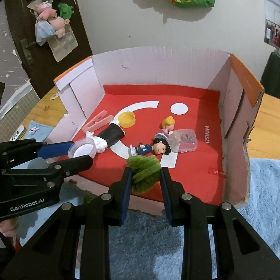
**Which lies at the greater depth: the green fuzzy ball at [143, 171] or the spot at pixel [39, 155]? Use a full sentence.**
Seen from the camera, of the green fuzzy ball at [143, 171] and the spot at pixel [39, 155] the further one is the spot at pixel [39, 155].

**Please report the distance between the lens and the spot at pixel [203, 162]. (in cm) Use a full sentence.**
The spot at pixel [203, 162] sits 15.7 cm from the camera.

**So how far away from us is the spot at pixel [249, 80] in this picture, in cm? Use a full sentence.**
The estimated depth of the spot at pixel [249, 80] from the camera is 9.1 cm.

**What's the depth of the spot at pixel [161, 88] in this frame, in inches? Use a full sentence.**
The distance between the lens and the spot at pixel [161, 88] is 9.8 in.

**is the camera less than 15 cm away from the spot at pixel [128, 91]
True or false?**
False.

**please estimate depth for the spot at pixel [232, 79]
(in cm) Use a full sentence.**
The spot at pixel [232, 79] sits 15.6 cm from the camera.

